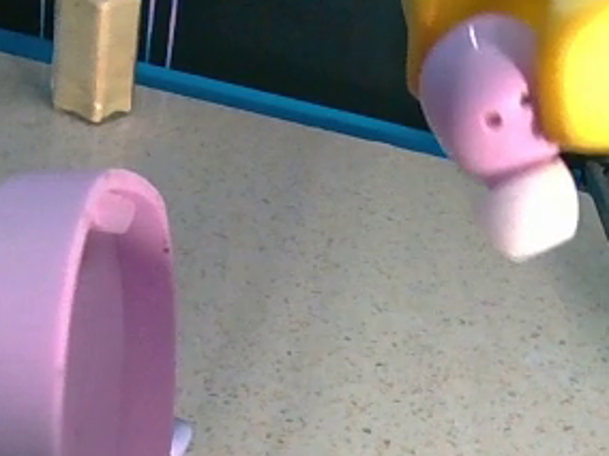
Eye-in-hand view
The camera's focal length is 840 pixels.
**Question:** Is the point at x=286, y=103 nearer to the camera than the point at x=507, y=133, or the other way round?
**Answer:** the point at x=507, y=133

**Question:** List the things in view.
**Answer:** Pink rounded object, yellow, pink and white object, tan block-like object, speckled surface with blue edge

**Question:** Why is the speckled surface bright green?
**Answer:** The speckled surface isn't green; it's a pale beige-grey.

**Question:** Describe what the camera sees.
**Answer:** A pale speckled surface with a blue edge fills most of the view, with a dark area beyond it. A pink rounded object is at the left, and a yellow, pink and white object, partly blurred, is at the upper right. A tan, block-like object is at the upper left.

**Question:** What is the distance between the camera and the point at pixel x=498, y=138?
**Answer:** 8.5 cm

